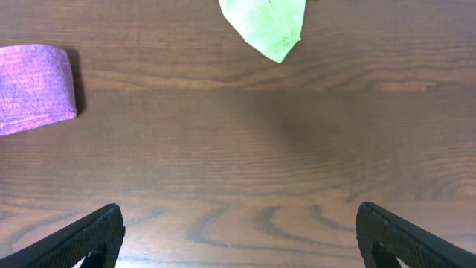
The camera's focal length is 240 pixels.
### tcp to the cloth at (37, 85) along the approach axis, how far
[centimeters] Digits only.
24.9

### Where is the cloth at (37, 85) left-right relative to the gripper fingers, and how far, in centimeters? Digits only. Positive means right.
-27.2

